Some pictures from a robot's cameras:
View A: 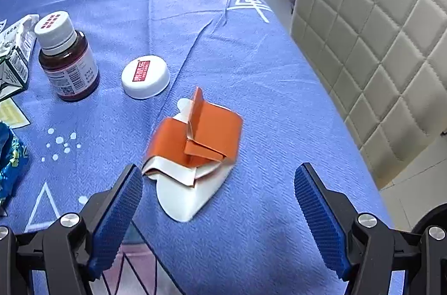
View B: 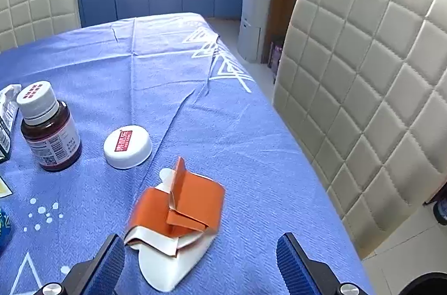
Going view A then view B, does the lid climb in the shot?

no

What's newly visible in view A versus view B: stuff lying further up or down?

down

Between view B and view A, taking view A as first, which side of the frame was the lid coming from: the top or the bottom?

the top

